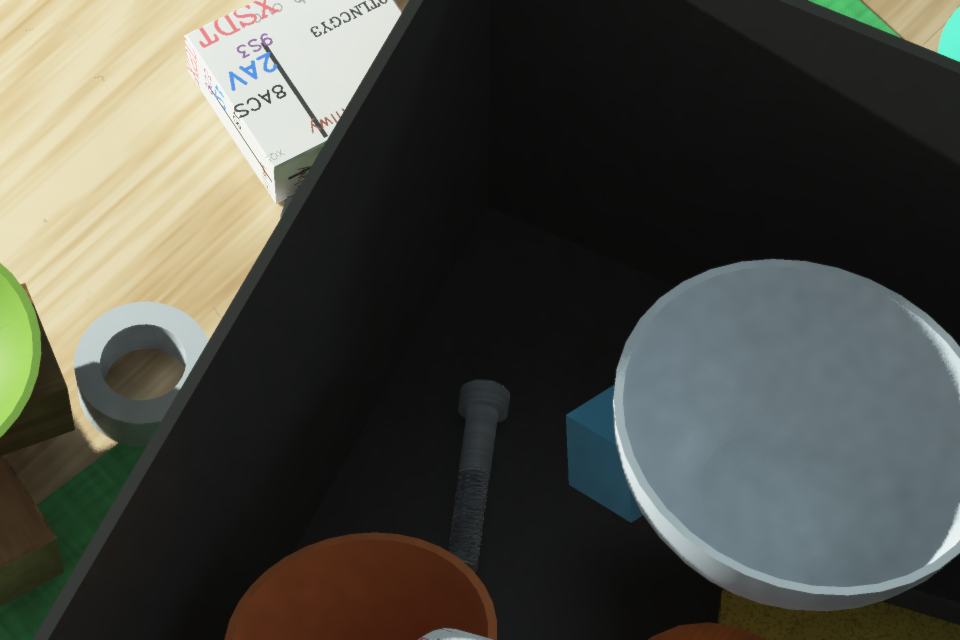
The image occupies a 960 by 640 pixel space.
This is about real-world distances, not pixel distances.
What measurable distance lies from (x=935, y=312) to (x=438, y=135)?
19.2 centimetres

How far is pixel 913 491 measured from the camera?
1.408 metres

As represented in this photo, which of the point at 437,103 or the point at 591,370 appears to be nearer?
the point at 437,103

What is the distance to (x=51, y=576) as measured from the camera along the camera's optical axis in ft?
5.037

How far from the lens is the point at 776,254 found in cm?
154.0

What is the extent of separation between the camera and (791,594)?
133.8cm

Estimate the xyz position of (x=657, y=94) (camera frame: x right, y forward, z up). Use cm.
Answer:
(6.3, 148.4, 8.0)

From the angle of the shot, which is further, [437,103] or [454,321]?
[454,321]

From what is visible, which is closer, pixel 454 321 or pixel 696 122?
pixel 696 122

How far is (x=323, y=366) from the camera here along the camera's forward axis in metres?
1.471

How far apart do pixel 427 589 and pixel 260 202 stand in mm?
246

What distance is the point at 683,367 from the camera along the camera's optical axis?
1.412 meters

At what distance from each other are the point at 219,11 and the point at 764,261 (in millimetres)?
335

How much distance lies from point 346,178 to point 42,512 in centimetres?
22.6

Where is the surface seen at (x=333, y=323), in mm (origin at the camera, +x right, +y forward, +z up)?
(-51, 1459, -1)

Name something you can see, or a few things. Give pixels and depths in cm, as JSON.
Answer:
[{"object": "box", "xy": [286, 76], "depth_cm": 161.1}]

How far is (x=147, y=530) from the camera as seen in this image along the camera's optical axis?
4.404ft

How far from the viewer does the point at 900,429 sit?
4.654 feet
